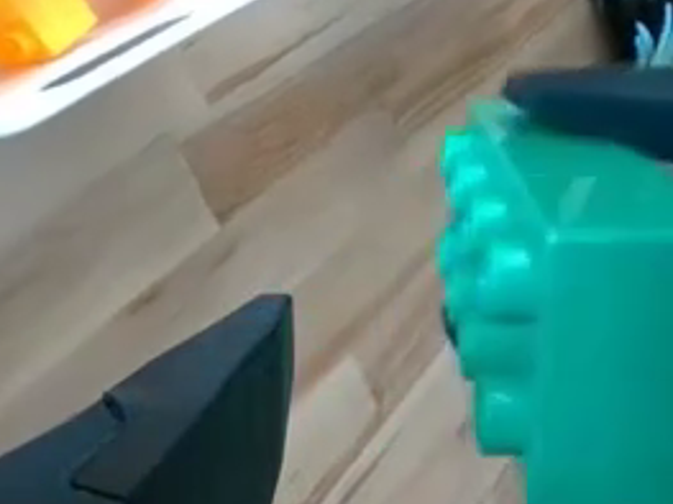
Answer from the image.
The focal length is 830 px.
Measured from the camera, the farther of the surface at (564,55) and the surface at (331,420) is the surface at (564,55).
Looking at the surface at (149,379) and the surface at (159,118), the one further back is the surface at (159,118).
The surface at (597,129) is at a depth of 12.0 centimetres.
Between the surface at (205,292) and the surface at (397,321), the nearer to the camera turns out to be the surface at (205,292).
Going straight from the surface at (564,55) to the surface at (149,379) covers 50.7 centimetres.
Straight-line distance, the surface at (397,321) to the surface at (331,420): 6.3 centimetres.
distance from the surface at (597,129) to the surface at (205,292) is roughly 23.6 centimetres
